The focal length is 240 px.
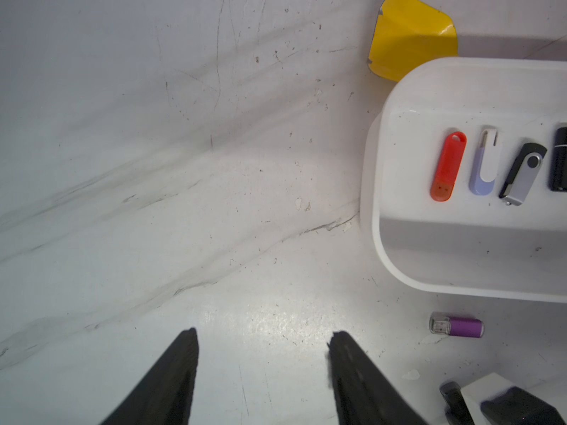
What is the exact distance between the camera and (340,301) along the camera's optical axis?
0.259m

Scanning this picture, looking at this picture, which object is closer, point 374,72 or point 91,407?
point 374,72

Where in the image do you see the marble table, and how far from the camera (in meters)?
(153, 184), 0.247 meters

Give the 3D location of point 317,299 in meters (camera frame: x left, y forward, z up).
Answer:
(-0.035, 0.258, -0.086)

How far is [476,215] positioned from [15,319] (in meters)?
0.513

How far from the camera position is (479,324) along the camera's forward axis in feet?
0.848

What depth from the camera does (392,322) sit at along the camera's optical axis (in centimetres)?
26.2

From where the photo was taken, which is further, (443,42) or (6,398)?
(6,398)

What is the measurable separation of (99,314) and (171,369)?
0.852ft

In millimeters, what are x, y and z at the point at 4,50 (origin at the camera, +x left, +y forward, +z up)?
(301, 234, 163)

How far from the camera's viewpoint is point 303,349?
26.1cm

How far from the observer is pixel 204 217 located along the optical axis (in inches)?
9.85

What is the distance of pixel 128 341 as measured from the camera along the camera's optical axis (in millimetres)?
257

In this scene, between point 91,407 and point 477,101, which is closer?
point 477,101

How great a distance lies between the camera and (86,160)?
0.243 m

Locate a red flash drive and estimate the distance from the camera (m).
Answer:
(447, 165), 0.245 m

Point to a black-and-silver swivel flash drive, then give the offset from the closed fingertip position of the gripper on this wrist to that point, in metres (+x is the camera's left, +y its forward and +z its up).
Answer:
[522, 173], offset (-0.234, 0.149, 0.085)

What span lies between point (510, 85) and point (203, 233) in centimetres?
29.6

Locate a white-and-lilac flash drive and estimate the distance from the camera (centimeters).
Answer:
(486, 165), 24.3 centimeters

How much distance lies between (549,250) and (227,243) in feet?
1.073

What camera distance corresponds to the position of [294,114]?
9.68 inches

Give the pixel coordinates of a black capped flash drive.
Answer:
[565,157]
